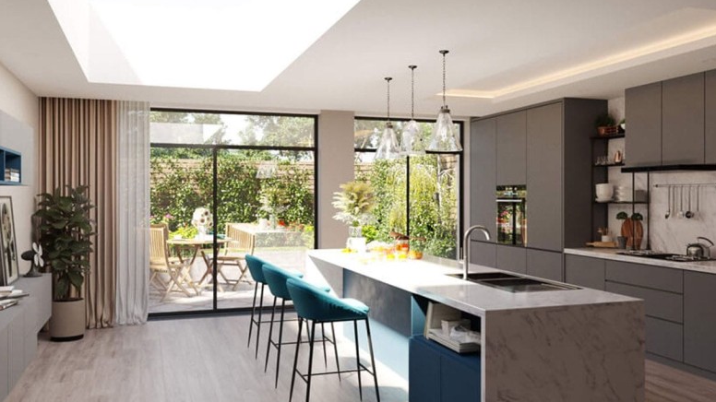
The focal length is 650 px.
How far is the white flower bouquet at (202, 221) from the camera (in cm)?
747.7
